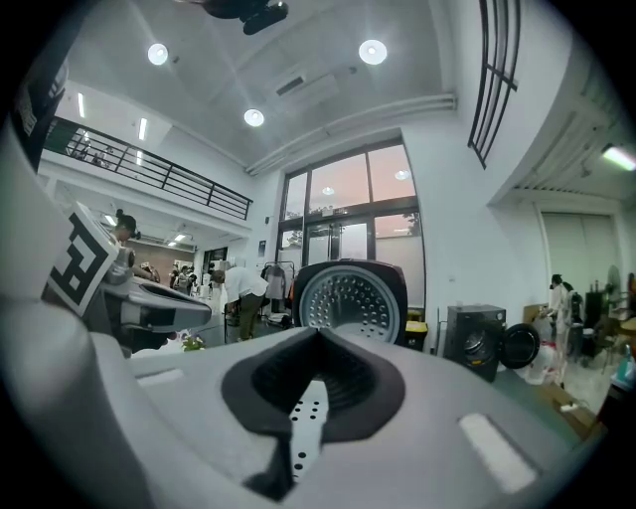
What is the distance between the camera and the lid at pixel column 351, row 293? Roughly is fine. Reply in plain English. I'd estimate 0.3 meters.
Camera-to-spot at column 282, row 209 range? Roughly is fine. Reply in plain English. Somewhere near 4.2 meters.
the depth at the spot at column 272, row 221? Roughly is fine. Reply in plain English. 4.0 meters, roughly.
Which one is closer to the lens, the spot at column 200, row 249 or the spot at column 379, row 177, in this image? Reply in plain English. Pretty sure it's the spot at column 379, row 177.
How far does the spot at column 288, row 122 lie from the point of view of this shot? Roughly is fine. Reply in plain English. 3.0 meters or so.
